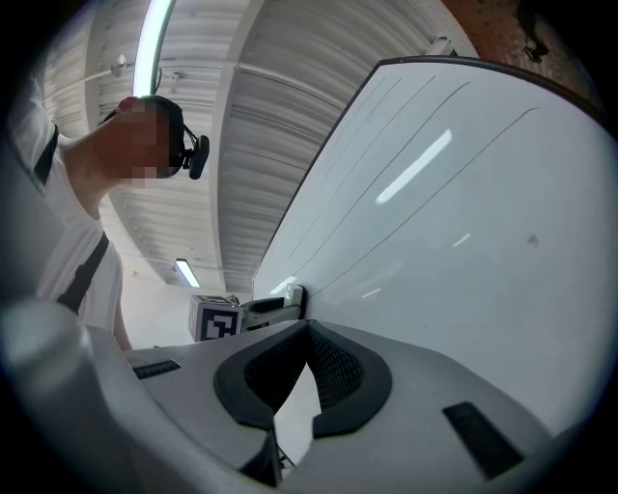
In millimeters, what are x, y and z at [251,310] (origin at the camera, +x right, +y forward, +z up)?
(-119, 287, -137)

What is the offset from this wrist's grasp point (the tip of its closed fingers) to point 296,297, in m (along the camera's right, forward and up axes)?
(-0.016, 0.209, -0.062)

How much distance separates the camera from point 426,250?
130mm

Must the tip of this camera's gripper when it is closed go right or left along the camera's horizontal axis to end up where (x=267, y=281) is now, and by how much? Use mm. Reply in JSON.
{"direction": "left", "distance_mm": 188}

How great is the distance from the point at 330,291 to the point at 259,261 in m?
3.154

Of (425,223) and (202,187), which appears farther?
(202,187)

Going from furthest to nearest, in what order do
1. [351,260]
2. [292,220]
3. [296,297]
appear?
1. [292,220]
2. [296,297]
3. [351,260]

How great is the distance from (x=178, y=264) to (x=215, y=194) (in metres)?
1.596

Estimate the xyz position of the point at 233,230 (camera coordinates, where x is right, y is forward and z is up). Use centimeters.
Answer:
(-125.3, 231.8, 27.4)

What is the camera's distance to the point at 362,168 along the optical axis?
24.4 cm

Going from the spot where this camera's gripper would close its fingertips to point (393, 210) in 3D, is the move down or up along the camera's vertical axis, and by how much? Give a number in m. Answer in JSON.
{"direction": "up", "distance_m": 0.100}

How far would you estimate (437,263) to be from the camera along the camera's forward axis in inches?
4.57

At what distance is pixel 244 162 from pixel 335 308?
1845mm

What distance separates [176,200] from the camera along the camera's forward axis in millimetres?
1643

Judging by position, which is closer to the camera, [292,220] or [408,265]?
[408,265]

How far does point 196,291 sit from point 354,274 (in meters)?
4.335

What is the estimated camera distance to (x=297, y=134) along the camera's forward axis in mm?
1356

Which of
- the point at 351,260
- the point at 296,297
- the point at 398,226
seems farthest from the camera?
the point at 296,297

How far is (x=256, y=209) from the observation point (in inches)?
82.03

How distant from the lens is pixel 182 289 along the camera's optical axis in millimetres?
3001

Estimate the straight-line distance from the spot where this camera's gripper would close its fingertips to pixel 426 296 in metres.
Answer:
0.129

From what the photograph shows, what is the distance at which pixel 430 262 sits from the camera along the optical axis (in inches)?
4.87

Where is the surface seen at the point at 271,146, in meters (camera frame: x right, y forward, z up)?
(-0.391, 1.413, 1.113)

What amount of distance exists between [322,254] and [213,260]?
3.263m

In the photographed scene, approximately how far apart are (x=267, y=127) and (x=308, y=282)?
1.654m

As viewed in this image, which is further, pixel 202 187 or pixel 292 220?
pixel 202 187

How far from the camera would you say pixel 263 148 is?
141.2 centimetres
